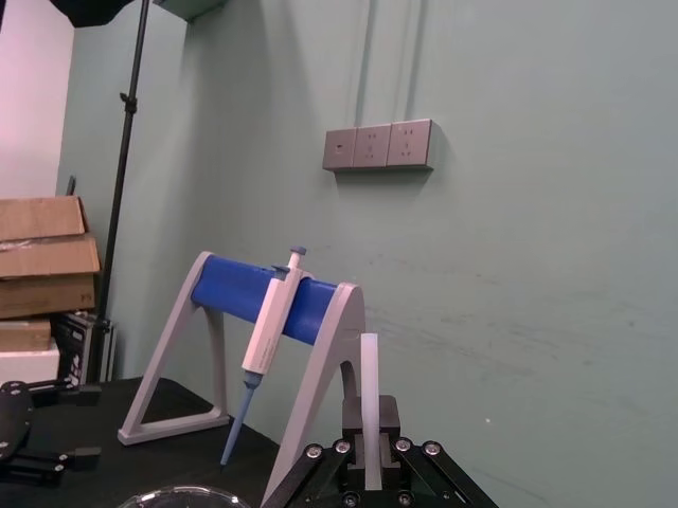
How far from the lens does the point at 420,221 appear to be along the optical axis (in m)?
0.806

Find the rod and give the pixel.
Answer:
(370,386)

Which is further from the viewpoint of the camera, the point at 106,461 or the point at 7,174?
the point at 7,174

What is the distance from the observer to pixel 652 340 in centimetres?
56.5

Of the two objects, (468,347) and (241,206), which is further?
(241,206)

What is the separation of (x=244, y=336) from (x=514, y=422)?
2.307ft

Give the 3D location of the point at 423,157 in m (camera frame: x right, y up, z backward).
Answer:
(0.147, 0.191, -0.768)

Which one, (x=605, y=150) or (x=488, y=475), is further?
(x=488, y=475)

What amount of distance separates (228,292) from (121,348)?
130.5cm

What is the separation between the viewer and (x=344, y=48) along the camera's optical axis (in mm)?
959

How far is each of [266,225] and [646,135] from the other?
2.681 ft

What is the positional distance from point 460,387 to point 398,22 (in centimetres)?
74.1

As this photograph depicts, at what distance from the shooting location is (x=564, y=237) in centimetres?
64.4

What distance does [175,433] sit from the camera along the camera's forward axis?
23.86 inches

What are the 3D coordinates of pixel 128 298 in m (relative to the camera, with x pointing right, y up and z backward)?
(-0.822, -0.147, -1.592)

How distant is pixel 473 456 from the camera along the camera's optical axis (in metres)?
0.708

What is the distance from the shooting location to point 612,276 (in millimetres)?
599

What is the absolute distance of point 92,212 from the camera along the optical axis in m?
1.930
